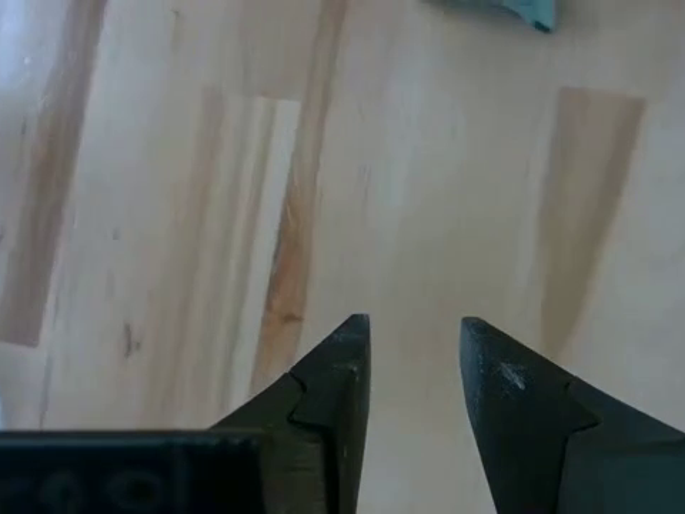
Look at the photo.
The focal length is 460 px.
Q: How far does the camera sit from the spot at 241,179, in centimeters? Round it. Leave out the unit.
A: 18
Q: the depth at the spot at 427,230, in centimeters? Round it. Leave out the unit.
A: 17
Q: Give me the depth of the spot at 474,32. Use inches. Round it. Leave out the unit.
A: 7
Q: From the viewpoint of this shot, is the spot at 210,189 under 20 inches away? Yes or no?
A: yes
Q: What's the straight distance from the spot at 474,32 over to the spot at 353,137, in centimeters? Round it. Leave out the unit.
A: 6
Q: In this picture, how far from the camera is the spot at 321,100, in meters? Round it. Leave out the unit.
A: 0.18
